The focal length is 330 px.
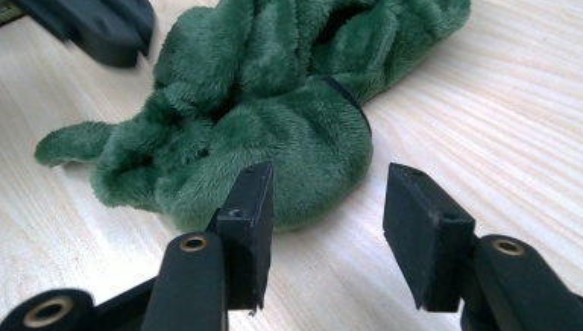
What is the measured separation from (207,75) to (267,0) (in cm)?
4.6

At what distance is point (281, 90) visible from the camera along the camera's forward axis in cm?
15.2

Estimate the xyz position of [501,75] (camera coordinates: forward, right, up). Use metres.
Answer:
(0.198, 0.129, 0.055)

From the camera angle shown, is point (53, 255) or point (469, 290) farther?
point (53, 255)

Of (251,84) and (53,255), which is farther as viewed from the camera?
(53,255)

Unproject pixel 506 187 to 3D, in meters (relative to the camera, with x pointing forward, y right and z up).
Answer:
(0.161, 0.106, -0.011)

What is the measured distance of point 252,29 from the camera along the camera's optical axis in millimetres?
149

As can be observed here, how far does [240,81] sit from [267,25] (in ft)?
0.10

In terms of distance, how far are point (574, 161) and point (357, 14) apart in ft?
0.45

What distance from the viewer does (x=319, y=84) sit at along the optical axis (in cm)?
15.4

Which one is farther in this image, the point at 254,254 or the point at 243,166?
the point at 243,166

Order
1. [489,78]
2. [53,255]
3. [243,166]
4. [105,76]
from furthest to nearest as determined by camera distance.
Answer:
[105,76], [489,78], [53,255], [243,166]

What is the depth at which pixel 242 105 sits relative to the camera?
0.15 meters

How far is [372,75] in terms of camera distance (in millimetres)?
181

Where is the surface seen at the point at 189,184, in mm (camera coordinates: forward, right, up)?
(132, -41, -8)

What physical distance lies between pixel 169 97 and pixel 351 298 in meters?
0.12

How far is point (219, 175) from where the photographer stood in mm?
132

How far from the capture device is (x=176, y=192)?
0.438ft

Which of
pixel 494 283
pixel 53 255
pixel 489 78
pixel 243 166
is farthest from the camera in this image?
pixel 489 78

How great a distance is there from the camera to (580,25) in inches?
8.35

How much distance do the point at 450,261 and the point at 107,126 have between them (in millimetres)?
177

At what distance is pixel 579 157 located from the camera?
164mm

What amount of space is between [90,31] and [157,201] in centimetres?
6.7
